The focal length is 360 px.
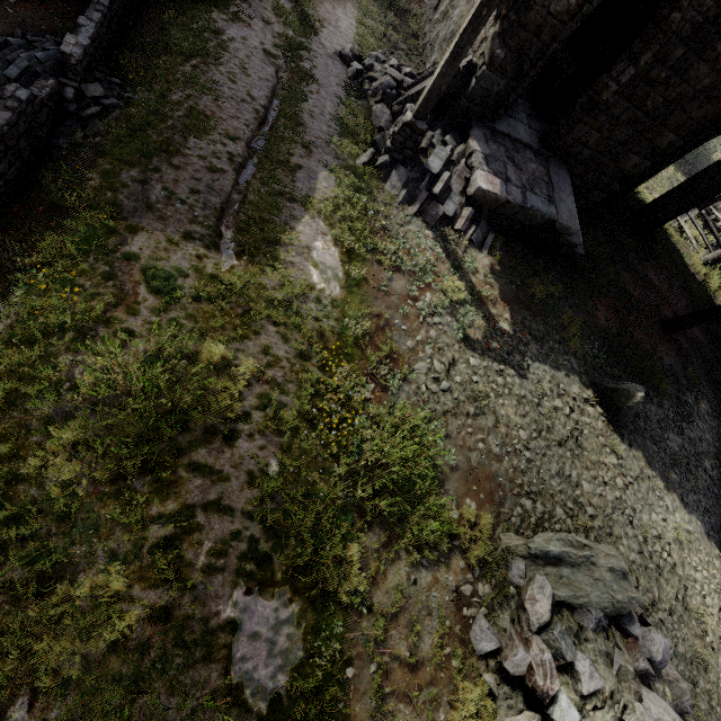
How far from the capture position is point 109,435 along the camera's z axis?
14.0ft

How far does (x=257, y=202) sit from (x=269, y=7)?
638 centimetres

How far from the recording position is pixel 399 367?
260 inches

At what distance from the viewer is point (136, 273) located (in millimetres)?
5145

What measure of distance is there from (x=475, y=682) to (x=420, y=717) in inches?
35.8

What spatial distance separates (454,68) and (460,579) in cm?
904

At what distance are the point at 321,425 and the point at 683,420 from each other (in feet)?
36.0

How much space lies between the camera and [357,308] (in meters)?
6.71

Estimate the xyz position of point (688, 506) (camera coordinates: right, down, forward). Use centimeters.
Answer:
(823, 366, 904)

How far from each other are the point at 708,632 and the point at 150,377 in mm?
11827

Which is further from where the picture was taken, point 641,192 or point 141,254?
point 641,192

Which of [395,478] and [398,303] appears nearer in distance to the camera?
[395,478]

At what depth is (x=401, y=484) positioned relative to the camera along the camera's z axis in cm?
560

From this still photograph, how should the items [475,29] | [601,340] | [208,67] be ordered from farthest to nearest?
[601,340] > [208,67] > [475,29]

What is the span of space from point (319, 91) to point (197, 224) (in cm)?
523

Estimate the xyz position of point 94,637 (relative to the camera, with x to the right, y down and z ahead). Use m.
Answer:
(-2.64, 2.74, 3.57)

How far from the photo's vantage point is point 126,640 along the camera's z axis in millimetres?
3660

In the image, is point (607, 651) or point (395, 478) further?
point (607, 651)

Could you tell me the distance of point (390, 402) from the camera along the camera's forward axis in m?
6.24

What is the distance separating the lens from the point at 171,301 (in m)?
5.21

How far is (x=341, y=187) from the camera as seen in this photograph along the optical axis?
7.70m

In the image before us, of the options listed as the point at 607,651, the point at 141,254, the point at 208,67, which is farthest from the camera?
the point at 208,67

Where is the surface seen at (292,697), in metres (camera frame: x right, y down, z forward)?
(-0.76, 3.78, 4.04)
